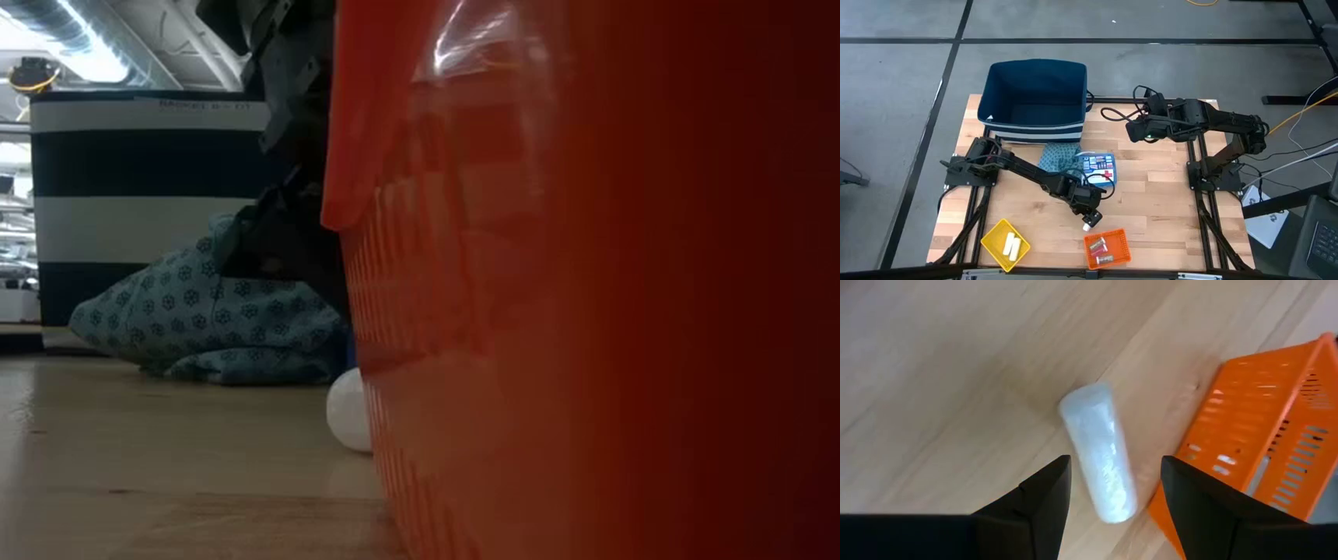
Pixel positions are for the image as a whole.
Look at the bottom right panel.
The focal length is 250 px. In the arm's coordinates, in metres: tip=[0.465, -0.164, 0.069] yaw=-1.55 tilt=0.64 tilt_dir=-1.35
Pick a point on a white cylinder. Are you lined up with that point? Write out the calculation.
White cylinder: at (1101, 467)
Spot straight below the gripper: (1039, 431)
Gap right in the image ≈ 0.027 m
Gap up in the image ≈ -0.022 m
Image right, in the arm's axes = (cos(yaw), sin(yaw)) = (cos(-1.55), sin(-1.55)) = (0.021, -1.000)
Image up, in the arm's axes = (-sin(yaw), cos(yaw)) = (1.000, 0.021)
Move = gap right * image right + gap up * image up = 0.027 * (0.021, -1.000) + (-0.022) * (1.000, 0.021) = (-0.021, -0.027) m
Target = tip + move = (0.465, -0.164) + (-0.021, -0.027) = (0.444, -0.191) m
Length of the move = sqrt((-0.021)^2 + (-0.027)^2) = 0.034 m
Lined up (within 0.02 m)? 0.034 >= 0.02, so no
